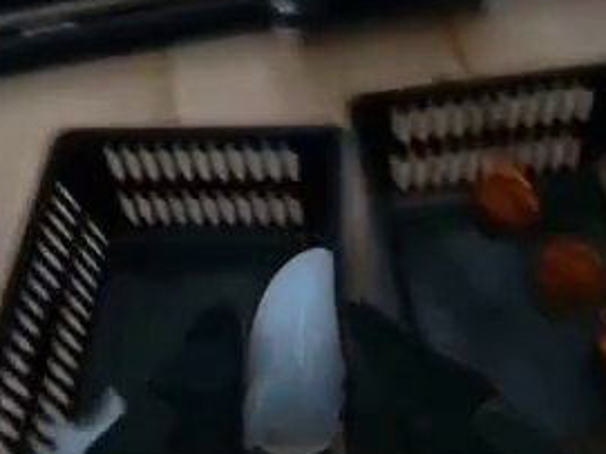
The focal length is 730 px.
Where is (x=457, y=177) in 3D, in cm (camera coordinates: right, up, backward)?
(6.3, 2.0, -30.2)

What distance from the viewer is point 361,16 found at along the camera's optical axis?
1.216 ft

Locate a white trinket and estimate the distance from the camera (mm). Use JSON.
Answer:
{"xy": [296, 381], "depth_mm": 96}

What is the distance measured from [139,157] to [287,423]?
199mm

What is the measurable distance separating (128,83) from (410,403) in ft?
1.025

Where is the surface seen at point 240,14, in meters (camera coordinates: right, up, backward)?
(-0.033, 0.109, -0.368)

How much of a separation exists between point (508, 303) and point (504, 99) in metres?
0.077

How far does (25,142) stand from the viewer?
341 millimetres

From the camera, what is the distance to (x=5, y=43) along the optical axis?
0.361m

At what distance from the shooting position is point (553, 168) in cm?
30.2

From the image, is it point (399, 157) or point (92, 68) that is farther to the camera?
point (92, 68)

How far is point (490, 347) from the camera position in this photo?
0.873ft

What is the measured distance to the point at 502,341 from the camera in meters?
0.268

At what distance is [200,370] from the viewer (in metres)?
0.080

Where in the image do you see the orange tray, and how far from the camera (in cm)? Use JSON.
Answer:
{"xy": [589, 253], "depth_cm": 27.7}

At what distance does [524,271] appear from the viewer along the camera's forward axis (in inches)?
11.10

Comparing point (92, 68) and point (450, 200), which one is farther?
point (92, 68)

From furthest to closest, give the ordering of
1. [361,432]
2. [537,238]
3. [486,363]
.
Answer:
1. [537,238]
2. [486,363]
3. [361,432]

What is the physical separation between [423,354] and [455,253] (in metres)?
0.205
